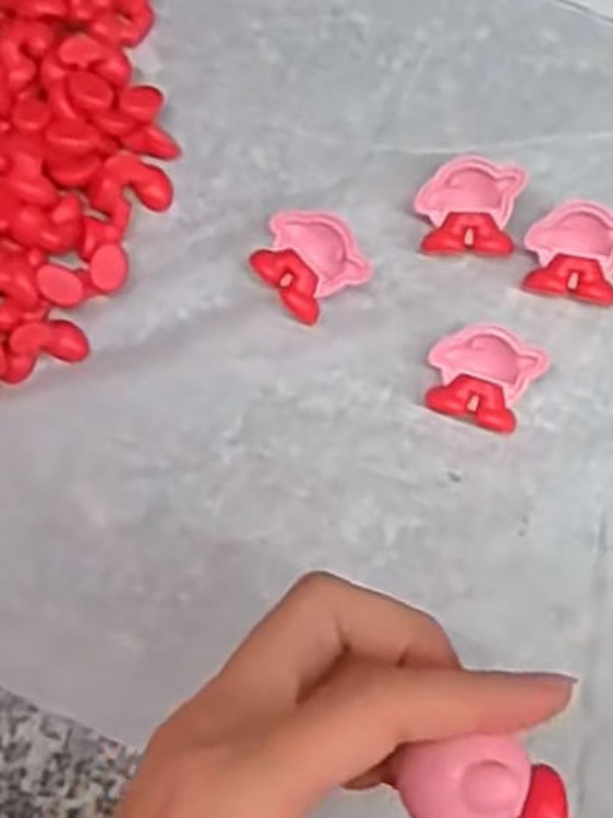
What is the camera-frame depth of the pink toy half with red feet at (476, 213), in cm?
39.1
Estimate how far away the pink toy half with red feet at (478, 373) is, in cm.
37.8
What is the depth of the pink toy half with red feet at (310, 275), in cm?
38.6
